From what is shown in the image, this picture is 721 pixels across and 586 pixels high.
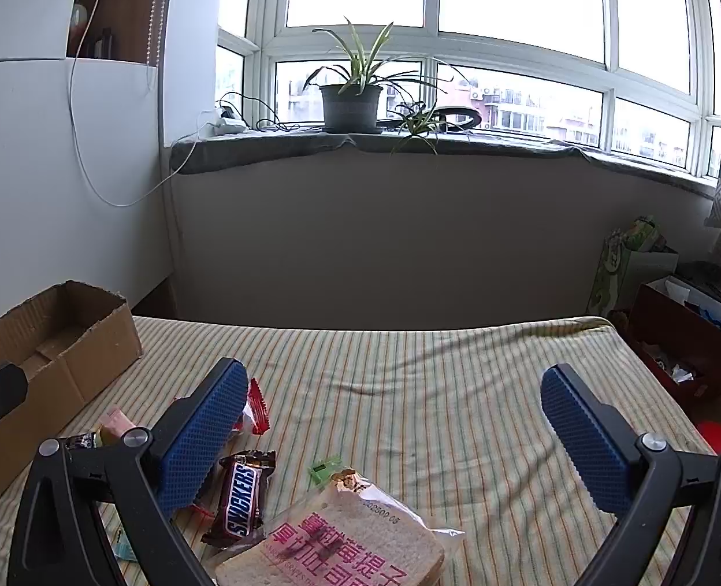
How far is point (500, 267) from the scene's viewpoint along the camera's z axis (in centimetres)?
79.4

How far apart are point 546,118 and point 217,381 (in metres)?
1.700

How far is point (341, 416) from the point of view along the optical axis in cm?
28.2

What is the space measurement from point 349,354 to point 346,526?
0.208 m

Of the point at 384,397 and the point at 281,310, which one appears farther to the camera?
the point at 281,310

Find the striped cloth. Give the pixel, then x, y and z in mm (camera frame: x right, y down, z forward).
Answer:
[448, 389], at (78, 88, 308)

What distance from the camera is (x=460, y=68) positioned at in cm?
124.4

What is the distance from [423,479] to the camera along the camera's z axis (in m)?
0.224

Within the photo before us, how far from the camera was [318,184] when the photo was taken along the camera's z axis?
2.392ft

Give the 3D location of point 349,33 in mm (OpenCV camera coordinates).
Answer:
(-70, -1063, 1191)

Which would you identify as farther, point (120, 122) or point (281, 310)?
point (281, 310)

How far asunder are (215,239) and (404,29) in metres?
1.139

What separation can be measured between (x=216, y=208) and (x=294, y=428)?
648mm

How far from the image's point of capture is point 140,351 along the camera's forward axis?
332 mm

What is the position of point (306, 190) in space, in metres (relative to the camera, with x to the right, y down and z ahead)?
(-0.118, -0.216, 0.737)

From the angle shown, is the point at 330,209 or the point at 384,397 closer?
the point at 384,397

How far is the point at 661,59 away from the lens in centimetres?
102.0

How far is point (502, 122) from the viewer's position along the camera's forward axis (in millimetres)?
1339
